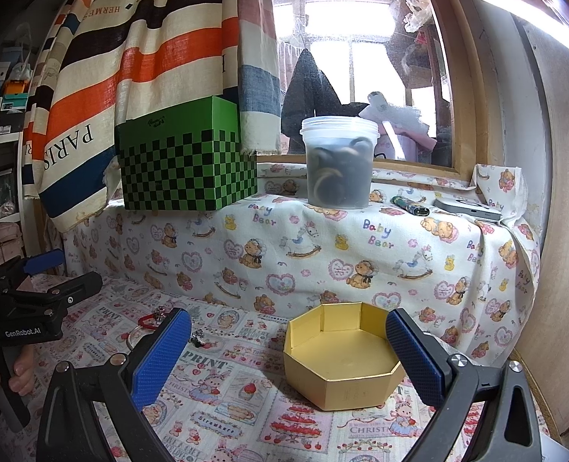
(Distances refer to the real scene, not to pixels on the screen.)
**Question:** dist point (x=366, y=319) to point (x=346, y=409)?
**Answer:** Around 4.8 inches.

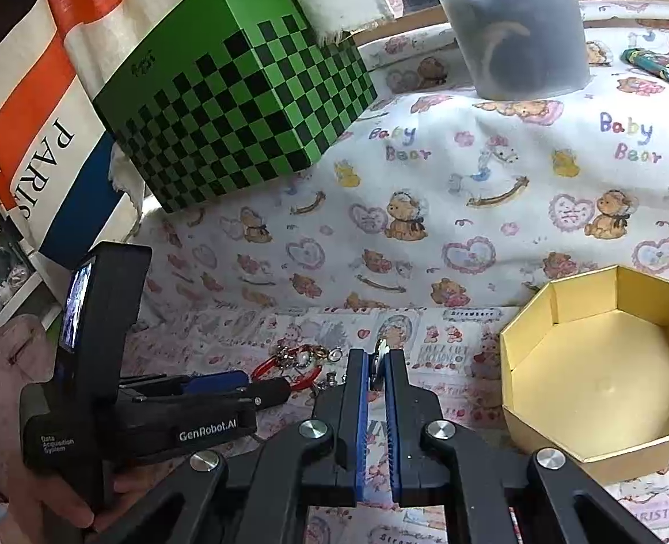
**Question:** dist point (x=208, y=90) to point (x=445, y=344)?
**Answer:** Around 9.0 inches.

